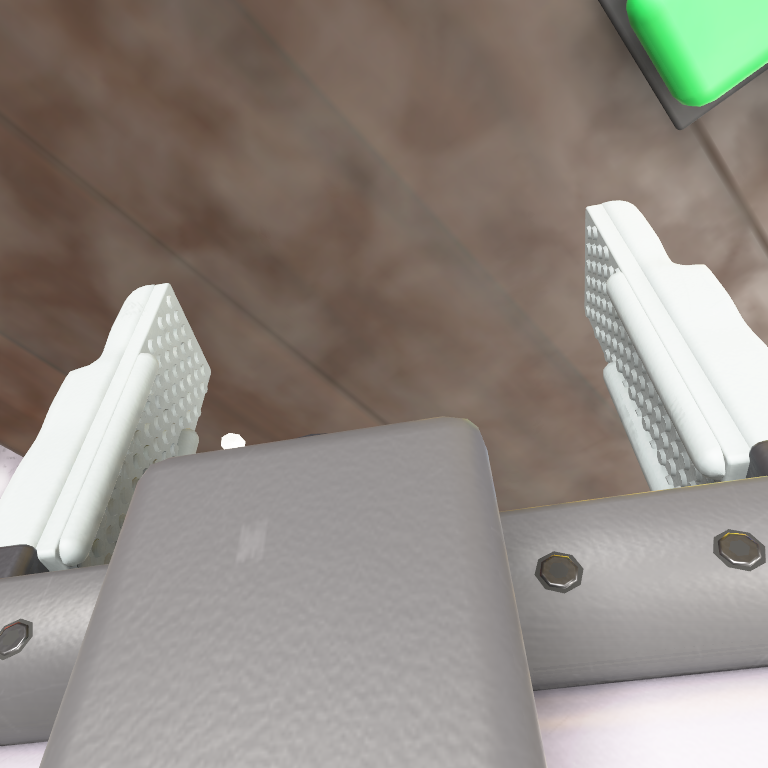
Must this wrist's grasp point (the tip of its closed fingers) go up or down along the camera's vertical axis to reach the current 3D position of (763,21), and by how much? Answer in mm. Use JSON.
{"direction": "up", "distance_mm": 82}

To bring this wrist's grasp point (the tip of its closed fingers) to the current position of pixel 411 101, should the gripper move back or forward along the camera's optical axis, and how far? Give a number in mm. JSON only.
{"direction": "forward", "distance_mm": 70}

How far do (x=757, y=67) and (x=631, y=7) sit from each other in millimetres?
43

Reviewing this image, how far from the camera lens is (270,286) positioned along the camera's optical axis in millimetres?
277

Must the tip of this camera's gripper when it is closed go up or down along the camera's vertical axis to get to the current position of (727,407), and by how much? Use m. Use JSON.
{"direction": "down", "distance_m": 0.024}

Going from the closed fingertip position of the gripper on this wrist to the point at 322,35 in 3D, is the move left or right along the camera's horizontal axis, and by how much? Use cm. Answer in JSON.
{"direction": "left", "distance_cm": 1.9}

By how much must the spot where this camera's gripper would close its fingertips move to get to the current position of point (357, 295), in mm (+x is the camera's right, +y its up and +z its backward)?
(-11, 16, -122)

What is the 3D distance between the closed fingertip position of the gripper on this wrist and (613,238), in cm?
5.4

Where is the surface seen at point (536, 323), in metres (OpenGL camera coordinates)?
(0.067, 0.026, -0.287)

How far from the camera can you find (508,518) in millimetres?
73

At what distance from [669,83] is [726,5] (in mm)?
24

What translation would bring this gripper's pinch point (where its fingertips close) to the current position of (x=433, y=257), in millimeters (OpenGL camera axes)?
(21, 30, -110)

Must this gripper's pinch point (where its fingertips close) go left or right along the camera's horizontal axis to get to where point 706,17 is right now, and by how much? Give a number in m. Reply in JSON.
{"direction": "right", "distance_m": 0.092}

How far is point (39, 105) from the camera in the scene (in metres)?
0.229

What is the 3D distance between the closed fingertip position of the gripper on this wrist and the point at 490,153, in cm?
11.0

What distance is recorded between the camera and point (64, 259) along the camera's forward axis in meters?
0.269

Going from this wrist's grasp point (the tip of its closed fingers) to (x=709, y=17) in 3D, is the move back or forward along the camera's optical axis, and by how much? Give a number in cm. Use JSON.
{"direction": "forward", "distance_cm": 2.9}

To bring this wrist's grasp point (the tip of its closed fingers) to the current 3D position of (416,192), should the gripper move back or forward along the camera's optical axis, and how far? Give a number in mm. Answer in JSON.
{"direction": "forward", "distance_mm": 92}

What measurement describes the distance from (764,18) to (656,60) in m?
0.029

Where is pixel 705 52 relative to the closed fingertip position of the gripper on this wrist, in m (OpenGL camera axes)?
(0.094, 0.076, -0.035)
